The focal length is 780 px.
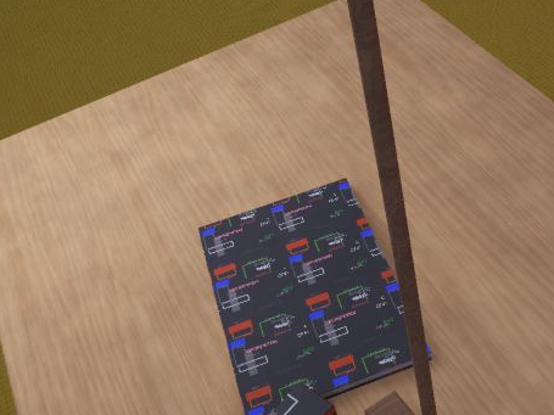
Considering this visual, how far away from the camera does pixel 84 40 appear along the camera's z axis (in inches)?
110.09

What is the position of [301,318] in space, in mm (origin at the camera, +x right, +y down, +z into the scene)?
(22, 99, 694)

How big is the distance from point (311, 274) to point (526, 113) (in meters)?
0.312

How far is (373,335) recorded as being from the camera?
0.663 m

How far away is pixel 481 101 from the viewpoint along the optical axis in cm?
86.3

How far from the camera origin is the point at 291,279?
72.8 cm

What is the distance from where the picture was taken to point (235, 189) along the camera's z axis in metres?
0.850

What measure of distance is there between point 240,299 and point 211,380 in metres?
0.080

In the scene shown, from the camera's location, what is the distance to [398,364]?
637 mm

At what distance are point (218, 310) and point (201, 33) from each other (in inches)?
81.69

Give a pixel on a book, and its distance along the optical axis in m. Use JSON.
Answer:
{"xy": [305, 298], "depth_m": 0.708}

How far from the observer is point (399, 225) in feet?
1.209

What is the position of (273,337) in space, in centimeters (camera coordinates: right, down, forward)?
(-0.3, 11.4, 68.6)

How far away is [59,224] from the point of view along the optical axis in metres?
0.873
